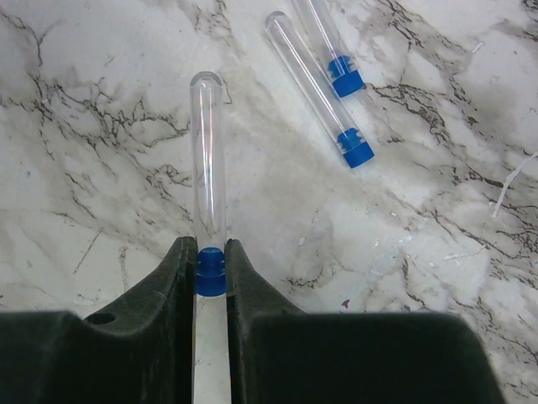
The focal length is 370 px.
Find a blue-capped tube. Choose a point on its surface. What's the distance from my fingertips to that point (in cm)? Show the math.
Where the fingertips would meet: pixel (212, 247), depth: about 14.9 cm
Blue-capped tube: pixel (206, 88), depth: about 19.0 cm
Forward = object depth - fingertip depth = 19.0 - 14.9 = 4.1 cm
Right of the fingertips: about -0.4 cm
Down from the fingertips: about -7.6 cm
Total distance = sqrt(forward^2 + right^2 + down^2) = sqrt(4.1^2 + (-0.4)^2 + (-7.6)^2) = 8.6 cm
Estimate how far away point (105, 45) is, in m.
0.196
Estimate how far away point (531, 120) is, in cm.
17.3
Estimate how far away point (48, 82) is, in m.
0.202
